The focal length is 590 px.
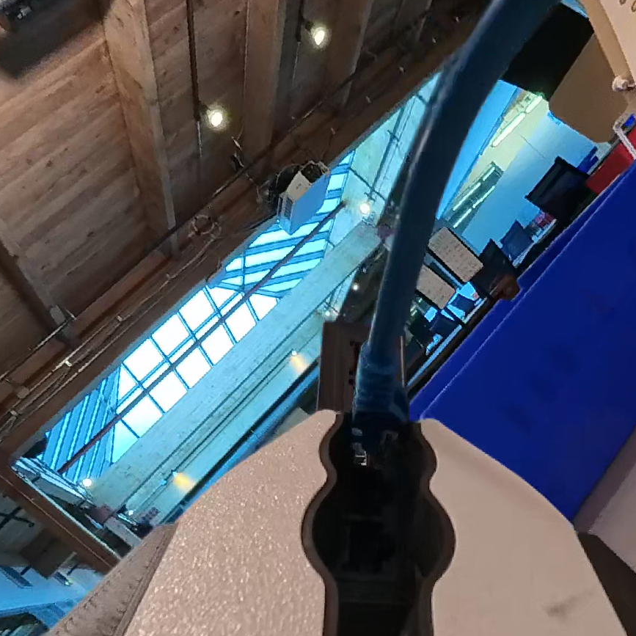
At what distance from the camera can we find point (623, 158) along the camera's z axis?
2.15m

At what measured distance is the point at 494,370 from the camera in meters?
0.31

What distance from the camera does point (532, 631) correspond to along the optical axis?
6.6 centimetres

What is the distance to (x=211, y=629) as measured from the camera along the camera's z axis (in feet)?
0.23

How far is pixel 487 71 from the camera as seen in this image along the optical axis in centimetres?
8.7

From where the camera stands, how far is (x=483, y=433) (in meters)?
0.30

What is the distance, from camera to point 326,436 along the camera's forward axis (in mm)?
115

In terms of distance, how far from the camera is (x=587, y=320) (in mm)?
341

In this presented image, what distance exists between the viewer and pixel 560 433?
1.027 ft
